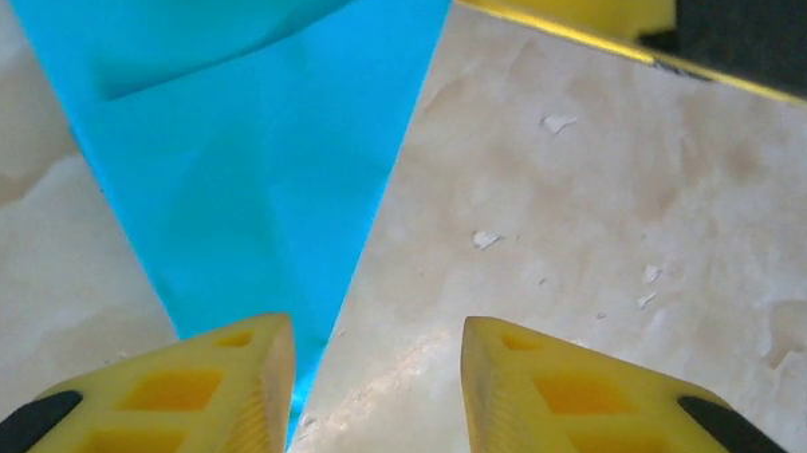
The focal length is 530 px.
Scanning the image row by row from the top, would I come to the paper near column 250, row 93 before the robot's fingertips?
Yes.
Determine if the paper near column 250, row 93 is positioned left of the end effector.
Yes.
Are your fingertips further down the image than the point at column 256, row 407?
No.
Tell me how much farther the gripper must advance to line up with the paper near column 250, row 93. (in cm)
5.9 cm.
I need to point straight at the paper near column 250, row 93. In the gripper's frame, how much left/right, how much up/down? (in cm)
3.3 cm left, 2.5 cm up.
